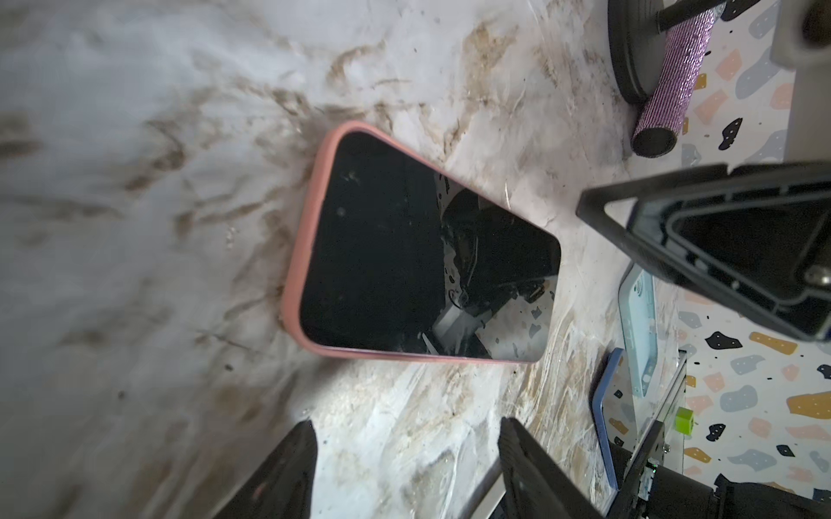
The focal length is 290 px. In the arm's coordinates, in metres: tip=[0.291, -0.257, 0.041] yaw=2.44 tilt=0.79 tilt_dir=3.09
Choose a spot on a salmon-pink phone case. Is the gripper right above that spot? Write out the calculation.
Salmon-pink phone case: pixel (311, 234)
Going straight down, the gripper lands at: (359, 407)
Gap right in the picture ≈ -0.024 m
Gap up in the picture ≈ 0.062 m
Picture right, in the arm's axes = (cos(yaw), sin(yaw)) = (cos(2.44), sin(2.44)) = (-0.764, 0.645)
Picture up, in the arm's axes = (-sin(yaw), cos(yaw)) = (-0.645, -0.764)
Move = gap right × picture right + gap up × picture up = -0.024 × (-0.764, 0.645) + 0.062 × (-0.645, -0.764) = (-0.022, -0.063) m
Goal = tip + move = (0.291, -0.257) + (-0.022, -0.063) = (0.269, -0.320) m
Length of the move = √((-0.022)² + (-0.063)²) = 0.067 m
Lined up (within 0.02 m)? 0.067 ≥ 0.02, so no
